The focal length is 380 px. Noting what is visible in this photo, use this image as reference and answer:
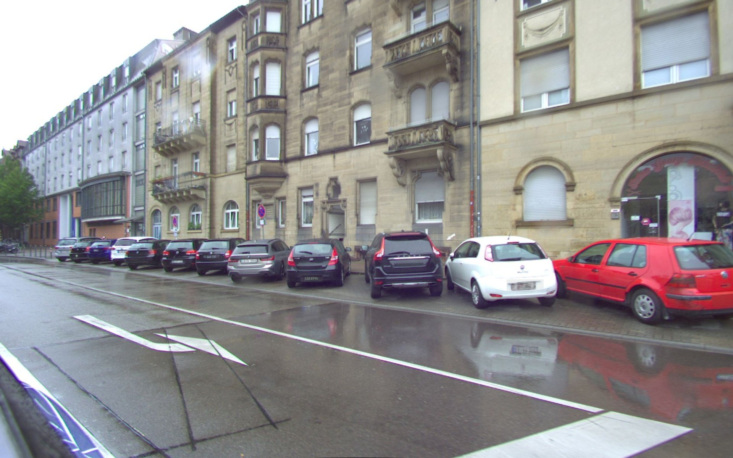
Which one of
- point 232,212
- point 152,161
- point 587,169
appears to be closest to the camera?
point 587,169

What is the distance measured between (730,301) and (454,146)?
33.0 feet

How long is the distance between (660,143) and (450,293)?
7.46m

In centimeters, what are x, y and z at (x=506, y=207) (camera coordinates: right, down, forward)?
(523, -72, 1364)

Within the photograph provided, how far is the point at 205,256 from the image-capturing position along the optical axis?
15.4m

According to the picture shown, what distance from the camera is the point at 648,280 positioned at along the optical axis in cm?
652

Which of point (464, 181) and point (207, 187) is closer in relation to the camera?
point (464, 181)

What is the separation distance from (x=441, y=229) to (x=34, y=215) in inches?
2262

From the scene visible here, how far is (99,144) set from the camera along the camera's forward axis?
42.5 metres

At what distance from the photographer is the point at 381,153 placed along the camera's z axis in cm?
1722

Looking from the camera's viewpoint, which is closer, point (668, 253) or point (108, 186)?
point (668, 253)

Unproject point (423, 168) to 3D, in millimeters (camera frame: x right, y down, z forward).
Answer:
(2601, -2412, 15859)

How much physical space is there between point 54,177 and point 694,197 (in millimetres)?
67592

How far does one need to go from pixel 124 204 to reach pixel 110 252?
750 inches

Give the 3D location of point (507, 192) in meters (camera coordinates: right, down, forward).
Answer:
(5.25, -1.21, 13.66)

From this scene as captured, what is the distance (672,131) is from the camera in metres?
10.7

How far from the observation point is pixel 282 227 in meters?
22.0

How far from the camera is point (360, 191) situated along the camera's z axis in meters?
18.2

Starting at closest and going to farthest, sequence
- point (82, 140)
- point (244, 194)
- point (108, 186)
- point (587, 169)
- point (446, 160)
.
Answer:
point (587, 169) → point (446, 160) → point (244, 194) → point (108, 186) → point (82, 140)

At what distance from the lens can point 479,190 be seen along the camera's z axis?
14.3m

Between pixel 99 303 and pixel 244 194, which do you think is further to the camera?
pixel 244 194

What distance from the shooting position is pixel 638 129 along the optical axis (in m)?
11.3

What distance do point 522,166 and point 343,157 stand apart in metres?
8.59
